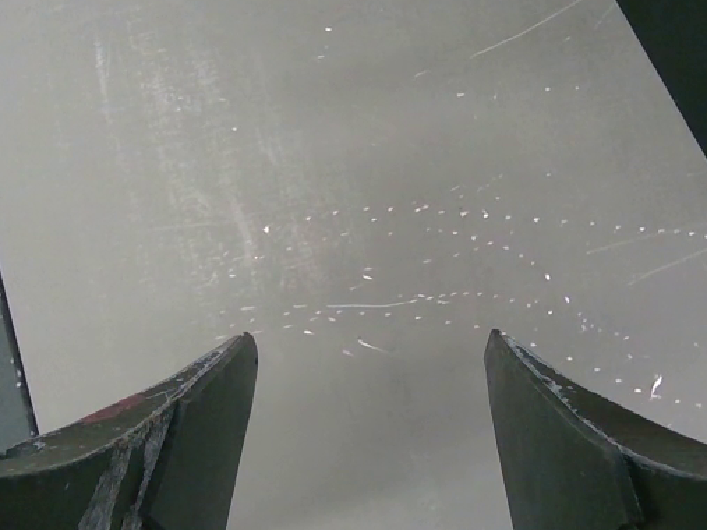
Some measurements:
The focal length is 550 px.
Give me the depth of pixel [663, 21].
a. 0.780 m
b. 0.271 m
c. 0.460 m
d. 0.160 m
b
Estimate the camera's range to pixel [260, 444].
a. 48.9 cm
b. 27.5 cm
b
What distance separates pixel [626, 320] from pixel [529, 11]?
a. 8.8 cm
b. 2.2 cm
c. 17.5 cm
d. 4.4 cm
c
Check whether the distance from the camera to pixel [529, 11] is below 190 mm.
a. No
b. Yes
a
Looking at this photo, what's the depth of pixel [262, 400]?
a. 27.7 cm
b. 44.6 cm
a
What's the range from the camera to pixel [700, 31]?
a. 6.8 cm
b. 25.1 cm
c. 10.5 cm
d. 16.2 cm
b
